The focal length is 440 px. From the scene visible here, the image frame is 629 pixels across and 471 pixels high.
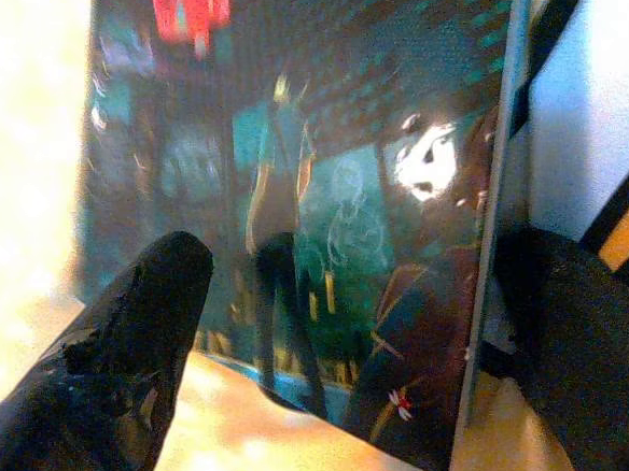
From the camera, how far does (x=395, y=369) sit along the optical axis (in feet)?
0.291

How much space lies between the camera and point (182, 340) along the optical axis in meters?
0.083

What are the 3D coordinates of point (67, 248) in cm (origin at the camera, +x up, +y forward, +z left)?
(-0.5, 16.2, 9.1)

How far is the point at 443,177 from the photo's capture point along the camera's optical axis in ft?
0.257

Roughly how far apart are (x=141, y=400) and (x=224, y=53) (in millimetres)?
88

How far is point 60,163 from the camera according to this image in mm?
163

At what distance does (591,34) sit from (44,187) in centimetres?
18.1

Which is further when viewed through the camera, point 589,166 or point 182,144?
point 182,144

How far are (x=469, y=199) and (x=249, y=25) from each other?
0.234 feet

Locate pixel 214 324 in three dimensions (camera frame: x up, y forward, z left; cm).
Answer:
(-2.5, 12.4, 2.8)

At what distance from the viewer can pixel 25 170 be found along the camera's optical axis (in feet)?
0.585

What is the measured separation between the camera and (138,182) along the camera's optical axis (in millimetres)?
141

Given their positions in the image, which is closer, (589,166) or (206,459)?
(589,166)

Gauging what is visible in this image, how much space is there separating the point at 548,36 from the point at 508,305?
0.182 ft

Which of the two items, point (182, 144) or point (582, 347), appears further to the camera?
point (182, 144)

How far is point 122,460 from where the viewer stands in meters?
0.063

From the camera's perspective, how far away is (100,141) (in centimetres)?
15.0

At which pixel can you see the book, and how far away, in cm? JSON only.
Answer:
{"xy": [305, 163], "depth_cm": 10.0}
